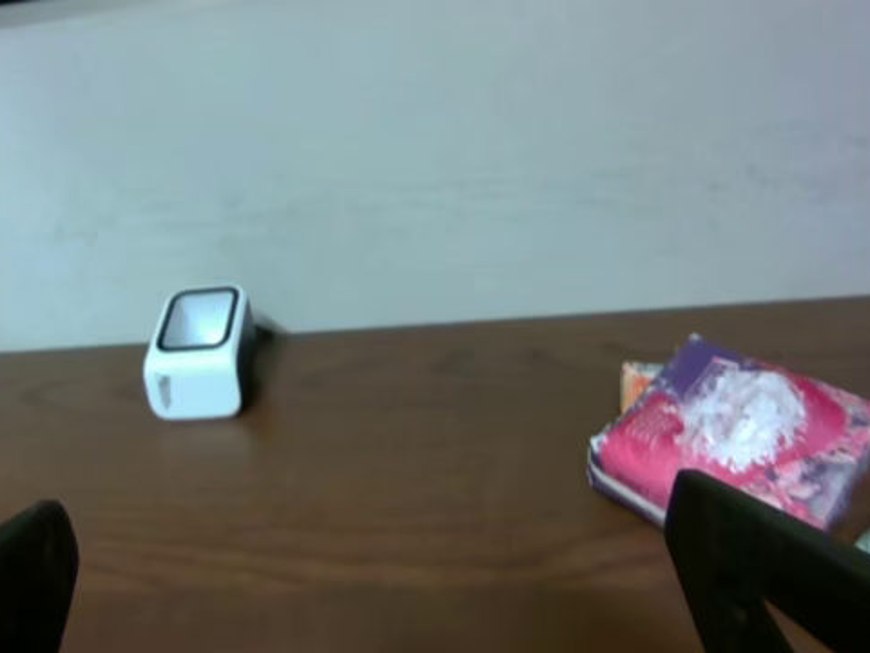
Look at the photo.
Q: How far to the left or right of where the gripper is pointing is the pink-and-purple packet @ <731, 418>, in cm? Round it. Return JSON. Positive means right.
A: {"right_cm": 22}
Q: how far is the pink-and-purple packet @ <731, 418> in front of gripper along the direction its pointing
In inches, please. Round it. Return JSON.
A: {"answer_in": 9}
